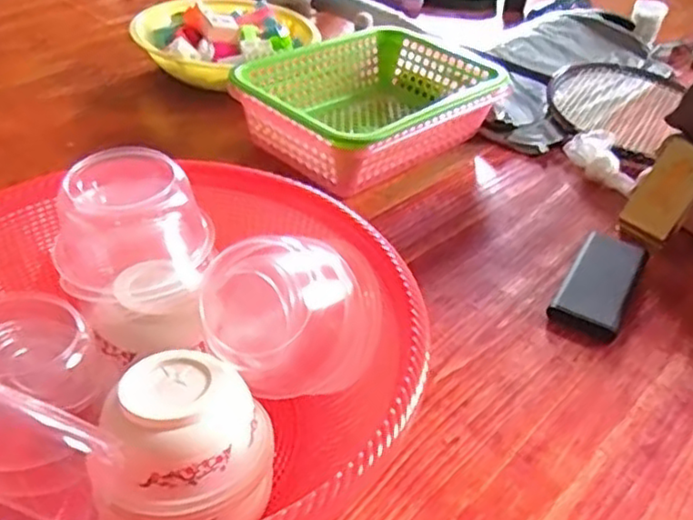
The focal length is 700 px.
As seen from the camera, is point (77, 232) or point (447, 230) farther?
point (447, 230)

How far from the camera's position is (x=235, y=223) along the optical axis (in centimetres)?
56.1

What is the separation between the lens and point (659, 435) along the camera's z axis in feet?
1.794

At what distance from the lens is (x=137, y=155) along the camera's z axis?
1.749 feet

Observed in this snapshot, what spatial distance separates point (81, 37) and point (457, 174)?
2.113 ft

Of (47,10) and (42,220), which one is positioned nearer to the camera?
(42,220)

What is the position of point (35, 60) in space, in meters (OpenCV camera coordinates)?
(-0.442, -0.283, 0.988)

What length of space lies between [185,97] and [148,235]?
0.451 m

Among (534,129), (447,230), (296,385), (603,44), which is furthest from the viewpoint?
(603,44)

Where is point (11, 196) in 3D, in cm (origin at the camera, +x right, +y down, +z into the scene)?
(-24.8, -4.7, 51.6)

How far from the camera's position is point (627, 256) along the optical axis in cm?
69.9

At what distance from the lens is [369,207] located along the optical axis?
771mm

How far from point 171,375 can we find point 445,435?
0.217 m

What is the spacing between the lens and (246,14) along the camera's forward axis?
1010 millimetres

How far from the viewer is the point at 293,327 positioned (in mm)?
477

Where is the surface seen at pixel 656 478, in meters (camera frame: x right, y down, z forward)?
(0.229, 0.162, 0.516)

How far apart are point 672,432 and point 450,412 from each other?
0.177m

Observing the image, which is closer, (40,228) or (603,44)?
(40,228)

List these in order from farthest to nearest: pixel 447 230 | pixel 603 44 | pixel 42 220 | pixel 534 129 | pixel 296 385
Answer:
pixel 603 44 > pixel 534 129 > pixel 447 230 > pixel 42 220 > pixel 296 385

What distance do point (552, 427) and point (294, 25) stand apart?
72.7cm

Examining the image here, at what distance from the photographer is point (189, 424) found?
1.321 ft

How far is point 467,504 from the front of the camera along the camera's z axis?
485mm

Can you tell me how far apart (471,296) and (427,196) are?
0.173 m
